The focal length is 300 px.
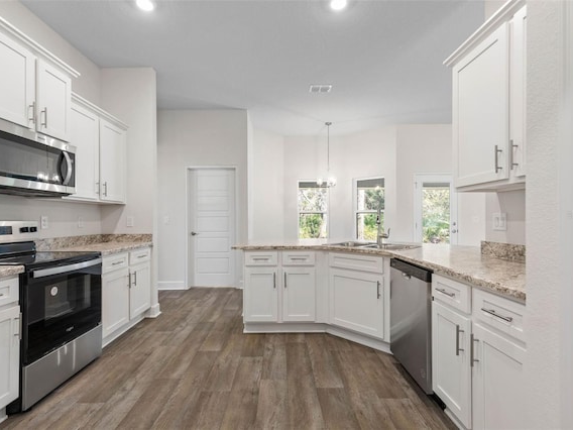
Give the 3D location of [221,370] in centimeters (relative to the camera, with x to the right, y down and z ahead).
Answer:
(-51, 121, 233)

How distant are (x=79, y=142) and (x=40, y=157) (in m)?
0.67

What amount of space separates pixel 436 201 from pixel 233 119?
433 centimetres

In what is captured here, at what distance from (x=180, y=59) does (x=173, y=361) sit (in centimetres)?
321

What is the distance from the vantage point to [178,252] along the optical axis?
4.91 m

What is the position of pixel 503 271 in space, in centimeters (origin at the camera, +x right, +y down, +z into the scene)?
(116, 30, 164)

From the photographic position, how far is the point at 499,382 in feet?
4.39

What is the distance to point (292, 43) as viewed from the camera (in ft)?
10.5

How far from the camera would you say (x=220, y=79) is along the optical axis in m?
3.98

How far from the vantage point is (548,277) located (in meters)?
0.98

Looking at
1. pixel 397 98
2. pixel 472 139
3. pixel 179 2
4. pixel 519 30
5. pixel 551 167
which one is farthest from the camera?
pixel 397 98

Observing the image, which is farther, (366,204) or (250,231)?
(366,204)

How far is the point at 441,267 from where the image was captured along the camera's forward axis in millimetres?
1783

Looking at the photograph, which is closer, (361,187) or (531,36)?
(531,36)

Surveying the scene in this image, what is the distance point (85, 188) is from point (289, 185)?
452 cm

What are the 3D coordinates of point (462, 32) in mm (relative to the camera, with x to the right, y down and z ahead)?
(1790, -1855, 3107)

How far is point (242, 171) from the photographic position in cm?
504

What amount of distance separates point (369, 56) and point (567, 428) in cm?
356

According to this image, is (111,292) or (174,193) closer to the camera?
(111,292)

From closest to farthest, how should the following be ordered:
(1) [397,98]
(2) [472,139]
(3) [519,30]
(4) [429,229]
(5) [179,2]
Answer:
(3) [519,30] < (2) [472,139] < (5) [179,2] < (1) [397,98] < (4) [429,229]

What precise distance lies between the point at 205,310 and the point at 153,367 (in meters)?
1.50

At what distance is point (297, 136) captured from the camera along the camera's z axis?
6.91 meters

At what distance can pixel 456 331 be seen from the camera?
1.64 m
